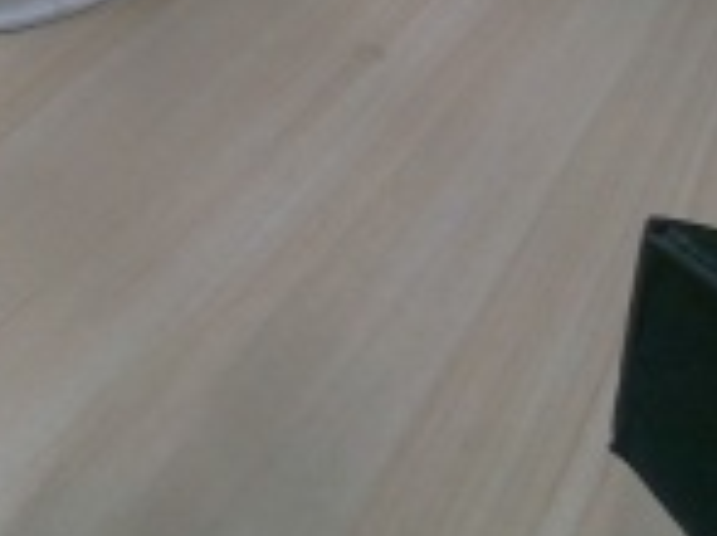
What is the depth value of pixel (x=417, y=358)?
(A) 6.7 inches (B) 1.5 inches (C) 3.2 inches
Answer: (A)
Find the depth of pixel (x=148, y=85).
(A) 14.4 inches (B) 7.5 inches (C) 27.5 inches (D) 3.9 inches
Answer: (B)
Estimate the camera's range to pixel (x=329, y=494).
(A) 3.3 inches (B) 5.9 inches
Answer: (B)
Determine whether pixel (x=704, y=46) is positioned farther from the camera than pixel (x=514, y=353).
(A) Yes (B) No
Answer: (A)
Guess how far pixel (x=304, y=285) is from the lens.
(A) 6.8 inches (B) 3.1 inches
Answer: (A)
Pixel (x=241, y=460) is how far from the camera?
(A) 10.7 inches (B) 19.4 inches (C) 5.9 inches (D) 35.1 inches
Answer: (C)
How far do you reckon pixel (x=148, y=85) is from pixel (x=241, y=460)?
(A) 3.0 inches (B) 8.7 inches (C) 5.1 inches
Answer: (A)
